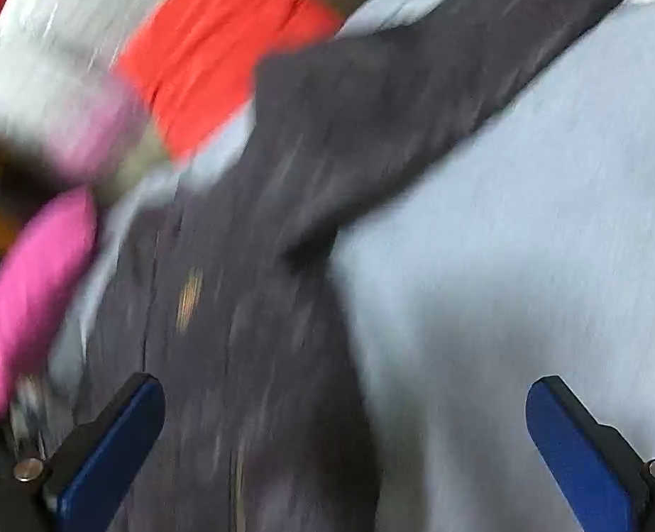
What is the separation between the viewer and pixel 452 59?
9.44 inches

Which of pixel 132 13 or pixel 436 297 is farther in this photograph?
pixel 132 13

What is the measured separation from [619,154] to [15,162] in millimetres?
1331

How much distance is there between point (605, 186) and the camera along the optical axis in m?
0.150

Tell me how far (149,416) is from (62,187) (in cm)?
125.5

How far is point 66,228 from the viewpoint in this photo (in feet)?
2.186

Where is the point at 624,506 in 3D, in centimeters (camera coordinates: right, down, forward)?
(5.2, 4.3, 5.6)

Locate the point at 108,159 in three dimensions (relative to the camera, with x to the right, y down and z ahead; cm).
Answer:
(-59.8, -28.4, 107.6)

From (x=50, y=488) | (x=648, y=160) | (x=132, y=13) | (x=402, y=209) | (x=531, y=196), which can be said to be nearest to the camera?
(x=50, y=488)

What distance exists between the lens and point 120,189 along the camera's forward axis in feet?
3.763

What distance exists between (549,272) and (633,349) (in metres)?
0.047

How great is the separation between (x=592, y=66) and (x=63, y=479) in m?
0.266

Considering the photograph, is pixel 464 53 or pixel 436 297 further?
pixel 464 53

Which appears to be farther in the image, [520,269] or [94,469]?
[520,269]

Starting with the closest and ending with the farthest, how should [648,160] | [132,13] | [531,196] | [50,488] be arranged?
1. [50,488]
2. [648,160]
3. [531,196]
4. [132,13]

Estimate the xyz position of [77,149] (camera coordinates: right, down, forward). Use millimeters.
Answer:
(-678, -308, 1027)

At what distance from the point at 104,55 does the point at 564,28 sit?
1.017 metres

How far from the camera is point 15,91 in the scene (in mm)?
862

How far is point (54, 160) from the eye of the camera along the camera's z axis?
1.029 metres

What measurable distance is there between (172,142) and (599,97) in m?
0.776

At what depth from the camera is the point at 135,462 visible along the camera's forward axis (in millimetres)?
88

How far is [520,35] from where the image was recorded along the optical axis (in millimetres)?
217

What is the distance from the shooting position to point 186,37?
75.1cm
